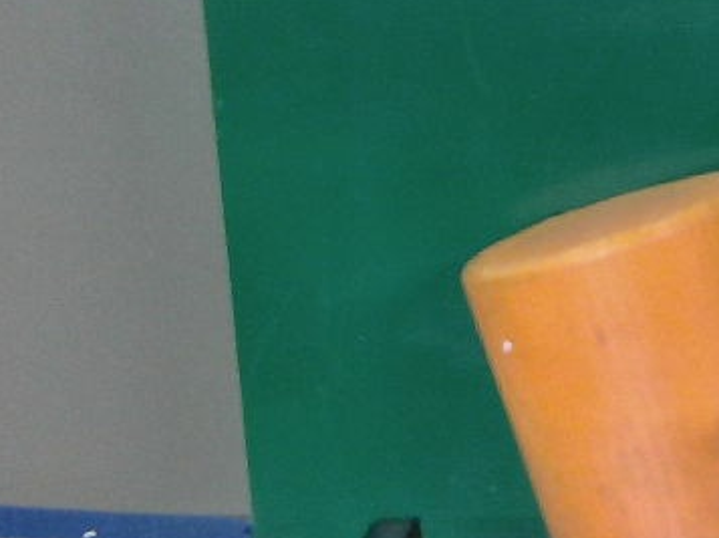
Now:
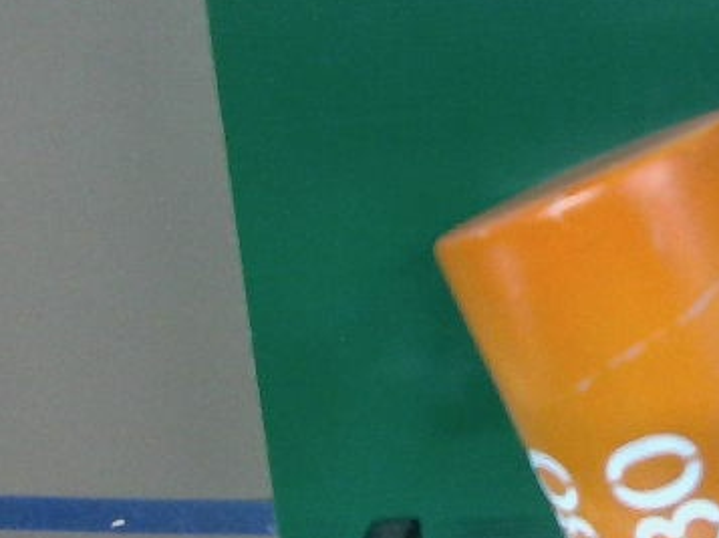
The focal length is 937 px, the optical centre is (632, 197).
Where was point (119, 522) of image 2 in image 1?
[90, 534]
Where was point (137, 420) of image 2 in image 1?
[112, 432]
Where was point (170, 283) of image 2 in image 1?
[150, 297]
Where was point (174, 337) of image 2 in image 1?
[152, 351]
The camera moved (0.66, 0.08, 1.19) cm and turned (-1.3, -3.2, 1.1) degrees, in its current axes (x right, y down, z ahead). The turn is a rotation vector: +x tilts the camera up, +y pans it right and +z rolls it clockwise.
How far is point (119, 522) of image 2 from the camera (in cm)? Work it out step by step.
Match in image 1: (90, 534)
Lens distortion: small
Without the rotation = (90, 534) rotated by (1.3, 3.2, -1.1) degrees = (168, 510)
Disparity in x = 168 - 119 = 49 px
Pixels from centre = 168 - 632 = -464 px
Depth = (focal length * move right - pixels from centre * move ahead) / disparity = (937 * 0.66 - (-464) * 1.19) / 49 = (618.42 - (-552.16)) / 49 = 1170.58 / 49 = 23.9 cm
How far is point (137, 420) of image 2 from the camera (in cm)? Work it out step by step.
Match in image 1: (112, 432)
Lens distortion: small
Without the rotation = (112, 432) rotated by (1.3, 3.2, -1.1) degrees = (185, 412)
Disparity in x = 185 - 137 = 48 px
Pixels from centre = 185 - 632 = -447 px
Depth = (focal length * move right - pixels from centre * move ahead) / disparity = (937 * 0.66 - (-447) * 1.19) / 48 = (618.42 - (-531.93)) / 48 = 1150.35 / 48 = 24.0 cm
